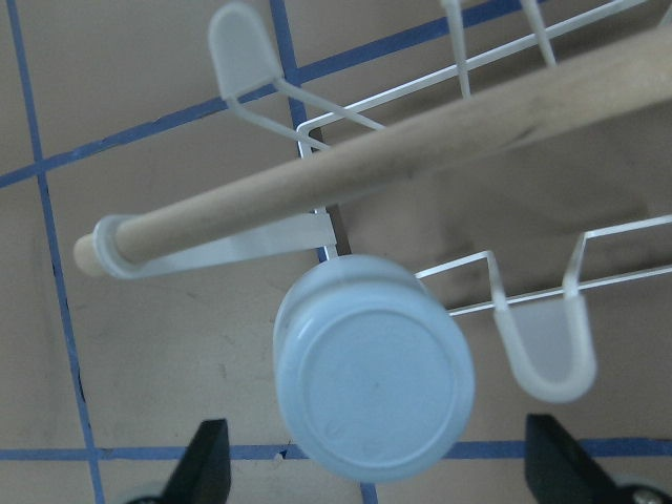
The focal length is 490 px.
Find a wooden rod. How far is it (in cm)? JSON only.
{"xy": [612, 81], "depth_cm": 9.4}
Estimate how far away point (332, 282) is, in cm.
15.5
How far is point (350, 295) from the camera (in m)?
0.140
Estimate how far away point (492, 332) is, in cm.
27.2
